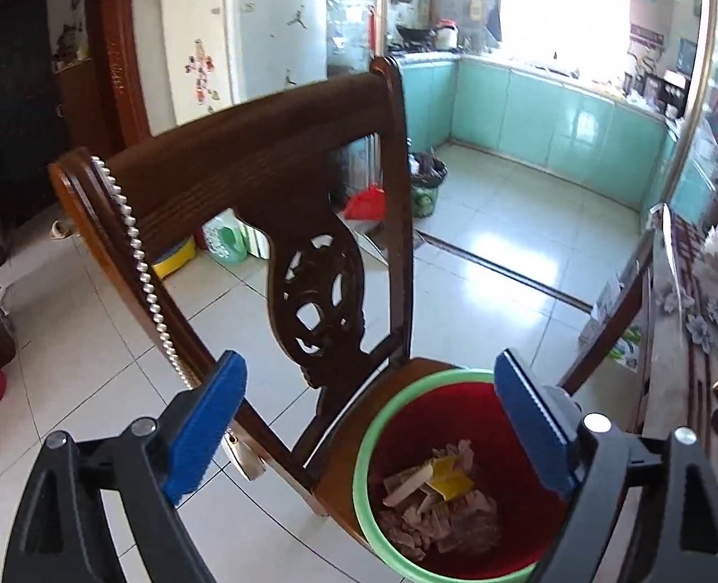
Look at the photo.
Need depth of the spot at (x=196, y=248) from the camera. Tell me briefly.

Roughly 1.62 m.

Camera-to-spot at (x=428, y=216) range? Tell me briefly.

1.82 m.

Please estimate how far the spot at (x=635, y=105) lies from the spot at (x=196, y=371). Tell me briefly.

Straight line: 2.71 m.

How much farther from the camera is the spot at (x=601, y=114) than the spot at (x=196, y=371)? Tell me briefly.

Just about 1.48 m.

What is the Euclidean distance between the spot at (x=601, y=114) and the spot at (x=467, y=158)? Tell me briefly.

I get 1.11 m.

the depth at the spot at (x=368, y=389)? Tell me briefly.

Looks like 0.64 m.

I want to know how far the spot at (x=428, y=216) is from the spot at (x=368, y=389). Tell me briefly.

Close to 1.37 m.

